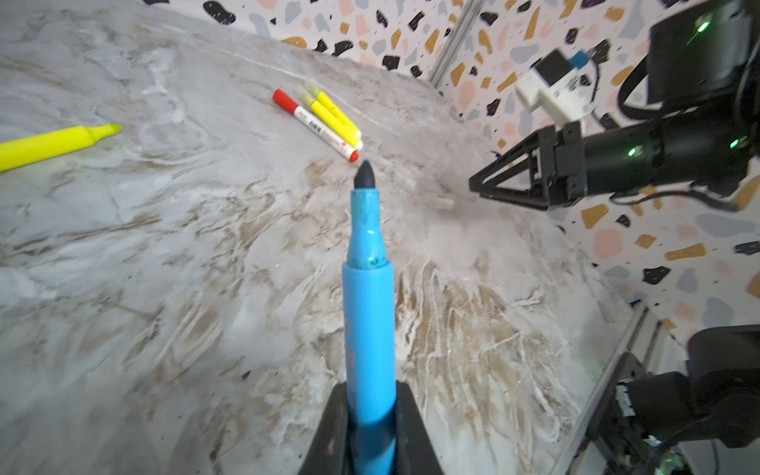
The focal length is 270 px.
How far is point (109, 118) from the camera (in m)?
0.256
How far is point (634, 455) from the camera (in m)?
0.295
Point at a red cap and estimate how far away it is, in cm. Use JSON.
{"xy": [281, 97], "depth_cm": 37.6}
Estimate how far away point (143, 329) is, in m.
0.179
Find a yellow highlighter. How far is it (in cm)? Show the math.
Pixel: (310, 99)
Edges: (297, 90), (362, 147)
Span in pixels = sqrt((362 - 297)**2 + (147 - 90)**2) = 86 px
Real span ~ 13.9 cm
Distance from the camera = focal length * real span / span in pixels = 270 * 13.9 / 86 = 43.6 cm
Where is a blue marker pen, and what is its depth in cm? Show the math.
Pixel: (368, 268)
Edges: (344, 318), (394, 317)
Span in pixels = sqrt((394 - 344)**2 + (318 - 317)**2) = 50 px
Real span ~ 1.3 cm
Distance from the camera = focal length * real span / span in pixels = 270 * 1.3 / 50 = 7.0 cm
